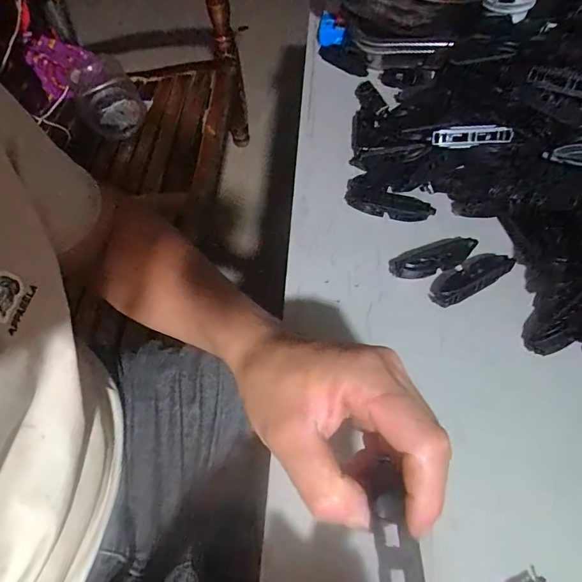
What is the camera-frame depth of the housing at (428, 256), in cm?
38.4
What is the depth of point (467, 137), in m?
0.418
